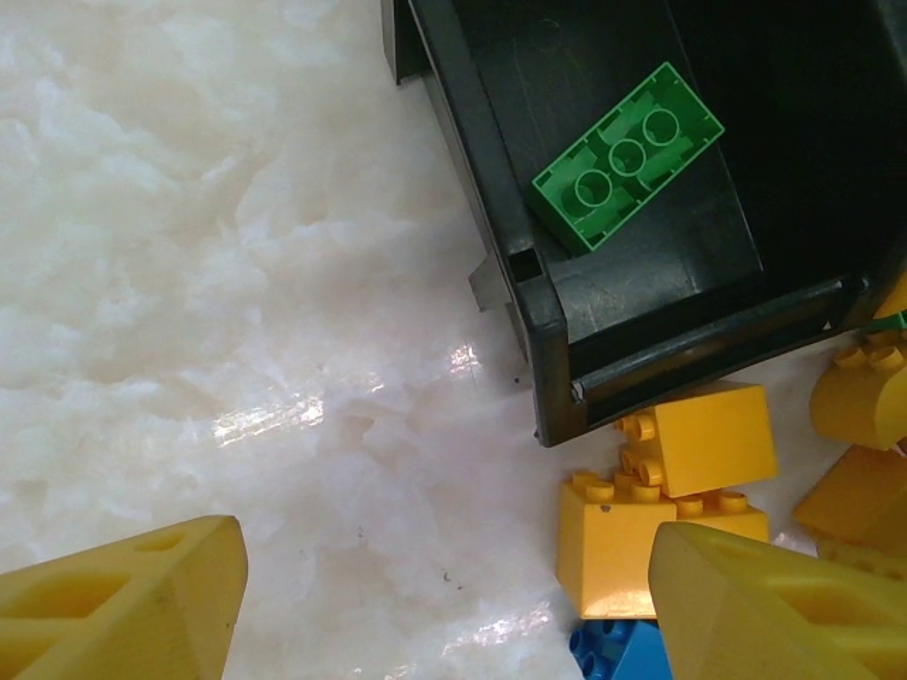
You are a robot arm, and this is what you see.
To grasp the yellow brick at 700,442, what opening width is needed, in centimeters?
That'd be about 3.2 cm.

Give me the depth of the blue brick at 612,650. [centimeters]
About 19.0 cm.

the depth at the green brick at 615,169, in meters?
The green brick at 615,169 sits about 0.190 m away.

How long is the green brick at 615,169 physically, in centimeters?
Roughly 6.4 cm at its longest.

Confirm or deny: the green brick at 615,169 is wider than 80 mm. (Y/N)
N

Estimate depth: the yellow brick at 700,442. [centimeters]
About 18.5 cm from the camera.

